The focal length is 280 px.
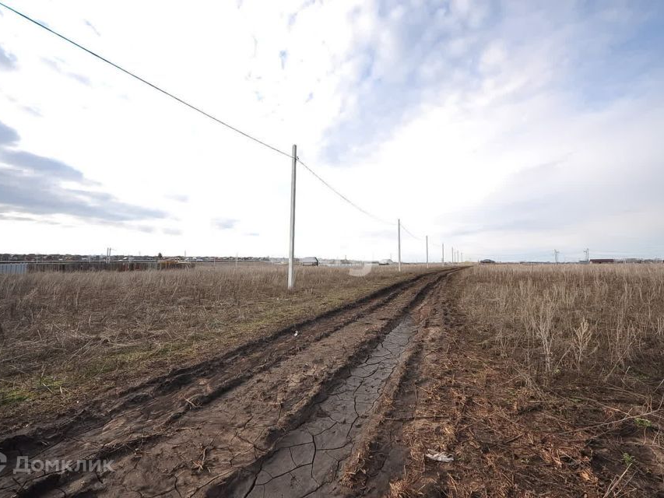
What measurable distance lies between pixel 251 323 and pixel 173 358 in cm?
230

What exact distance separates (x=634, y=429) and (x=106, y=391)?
17.4 feet

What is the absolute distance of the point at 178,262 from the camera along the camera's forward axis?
28564 millimetres

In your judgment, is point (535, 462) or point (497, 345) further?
point (497, 345)

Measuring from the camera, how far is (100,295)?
31.3ft

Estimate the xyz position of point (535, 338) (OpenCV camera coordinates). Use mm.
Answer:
(3754, 1676, 5286)

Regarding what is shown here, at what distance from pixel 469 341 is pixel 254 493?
4.65 meters

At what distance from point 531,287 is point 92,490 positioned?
1367cm

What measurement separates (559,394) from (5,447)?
17.3 feet

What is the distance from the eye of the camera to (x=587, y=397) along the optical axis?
313 cm

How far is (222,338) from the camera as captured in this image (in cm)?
534

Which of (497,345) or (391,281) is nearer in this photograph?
(497,345)

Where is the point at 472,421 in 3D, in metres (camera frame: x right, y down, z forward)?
(1.31, 1.63, 2.67)

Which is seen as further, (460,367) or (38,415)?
(460,367)

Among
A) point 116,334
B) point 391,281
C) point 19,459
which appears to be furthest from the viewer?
point 391,281

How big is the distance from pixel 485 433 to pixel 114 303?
31.8 ft

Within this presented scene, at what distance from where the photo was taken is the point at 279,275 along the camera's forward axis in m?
16.8

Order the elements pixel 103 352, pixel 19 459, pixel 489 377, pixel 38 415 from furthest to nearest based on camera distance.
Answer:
1. pixel 103 352
2. pixel 489 377
3. pixel 38 415
4. pixel 19 459

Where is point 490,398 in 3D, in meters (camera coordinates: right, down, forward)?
(1.73, 1.65, 3.11)

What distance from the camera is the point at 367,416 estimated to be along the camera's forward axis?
2.82m

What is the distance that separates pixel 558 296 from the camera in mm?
9462

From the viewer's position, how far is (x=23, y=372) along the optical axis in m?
3.66

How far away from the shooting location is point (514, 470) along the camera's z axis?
2.03m
